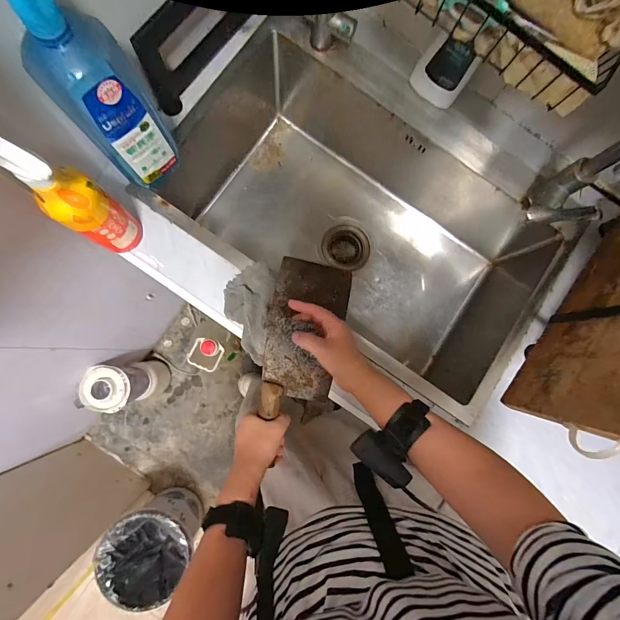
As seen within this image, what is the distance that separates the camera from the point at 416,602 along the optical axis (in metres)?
0.248

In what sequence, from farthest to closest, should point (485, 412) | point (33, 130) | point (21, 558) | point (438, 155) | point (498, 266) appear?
point (21, 558)
point (498, 266)
point (438, 155)
point (485, 412)
point (33, 130)

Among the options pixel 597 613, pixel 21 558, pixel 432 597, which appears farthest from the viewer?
pixel 21 558

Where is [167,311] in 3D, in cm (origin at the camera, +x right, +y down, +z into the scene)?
(-46.8, 0.7, 109.9)

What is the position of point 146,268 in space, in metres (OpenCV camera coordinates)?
(-0.257, -0.065, 0.526)

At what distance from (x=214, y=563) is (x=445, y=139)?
722mm

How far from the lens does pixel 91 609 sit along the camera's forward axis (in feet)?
3.657

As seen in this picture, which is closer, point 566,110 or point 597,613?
point 597,613

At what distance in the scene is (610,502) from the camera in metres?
0.528

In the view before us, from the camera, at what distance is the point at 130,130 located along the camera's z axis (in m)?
0.427

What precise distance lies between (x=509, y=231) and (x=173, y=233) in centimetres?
65.1

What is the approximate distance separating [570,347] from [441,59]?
46.7 cm

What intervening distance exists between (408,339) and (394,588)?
0.494m

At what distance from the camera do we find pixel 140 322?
100.8 cm

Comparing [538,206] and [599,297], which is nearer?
[599,297]

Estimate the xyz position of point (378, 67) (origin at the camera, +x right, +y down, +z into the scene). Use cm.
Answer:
(12.0, -42.3, 58.8)

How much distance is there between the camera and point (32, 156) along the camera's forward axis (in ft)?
1.058

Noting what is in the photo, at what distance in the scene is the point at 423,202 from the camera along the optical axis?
763mm

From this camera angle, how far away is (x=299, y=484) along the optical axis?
0.530 meters

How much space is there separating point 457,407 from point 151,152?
1.973ft

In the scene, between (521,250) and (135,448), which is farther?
(135,448)

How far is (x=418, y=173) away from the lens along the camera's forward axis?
725 millimetres

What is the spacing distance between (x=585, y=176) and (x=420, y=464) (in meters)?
0.476
